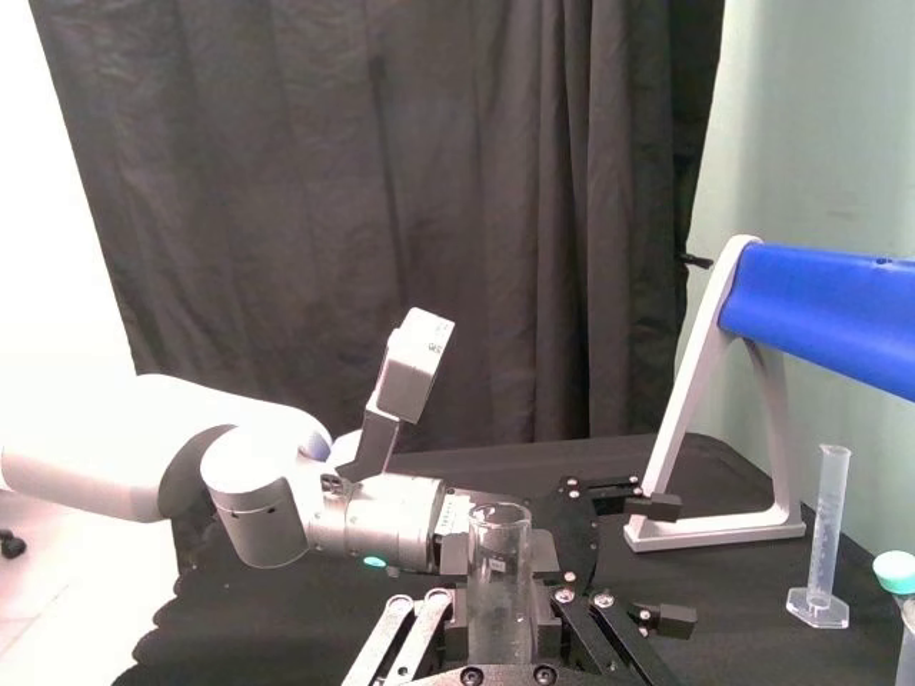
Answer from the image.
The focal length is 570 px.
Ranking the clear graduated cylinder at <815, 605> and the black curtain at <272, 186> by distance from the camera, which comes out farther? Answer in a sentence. Given the clear graduated cylinder at <815, 605> and the black curtain at <272, 186>, the farther one from the lens is the black curtain.
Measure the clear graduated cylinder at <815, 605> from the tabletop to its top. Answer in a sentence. The clear graduated cylinder at <815, 605> rises 12.7 centimetres from the tabletop.
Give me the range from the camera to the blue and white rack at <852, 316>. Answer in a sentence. The blue and white rack at <852, 316> has a depth from the camera of 32.9 centimetres.
